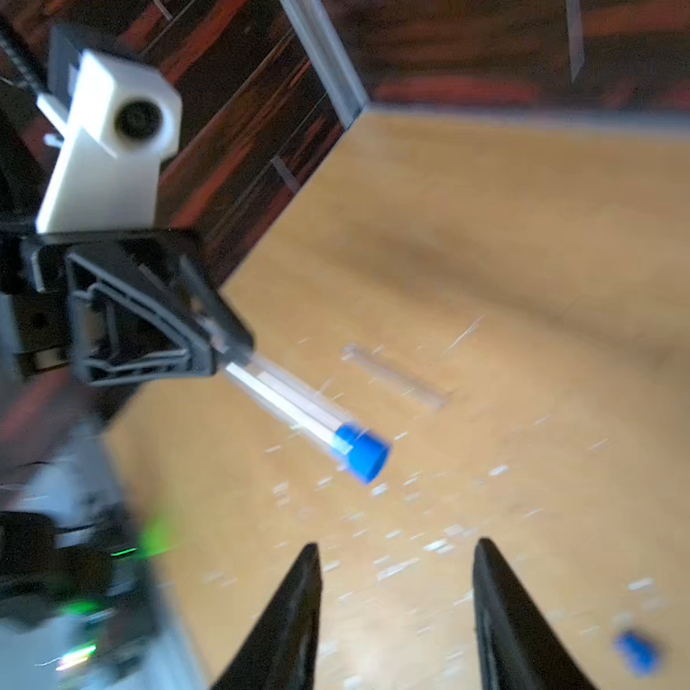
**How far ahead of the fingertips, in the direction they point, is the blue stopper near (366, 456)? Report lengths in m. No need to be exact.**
Depth-wise, along the approach, the blue stopper near (366, 456) lies in front of the fingers by 0.05 metres.

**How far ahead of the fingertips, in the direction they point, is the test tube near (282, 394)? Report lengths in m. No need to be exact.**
Depth-wise, along the approach, the test tube near (282, 394) lies in front of the fingers by 0.08 metres.

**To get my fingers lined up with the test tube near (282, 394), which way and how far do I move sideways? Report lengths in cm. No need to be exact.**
With respect to the gripper tips, the lateral displacement of the test tube near (282, 394) is 5 centimetres to the left.

